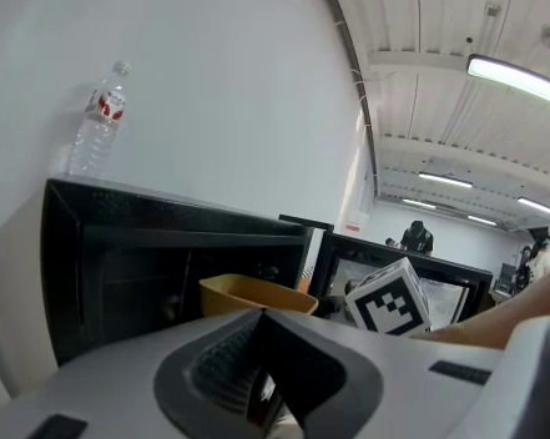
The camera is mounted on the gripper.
### Depth reading at the surface at (106,71)? Reply in plain English.
Looks like 21.3 cm.

### If I'm looking through this camera, how far away is the surface at (428,161)? Reply in plain English.
Looks like 325.9 cm.

### is the camera less than 190 cm away from the surface at (255,196)
Yes or no?
yes

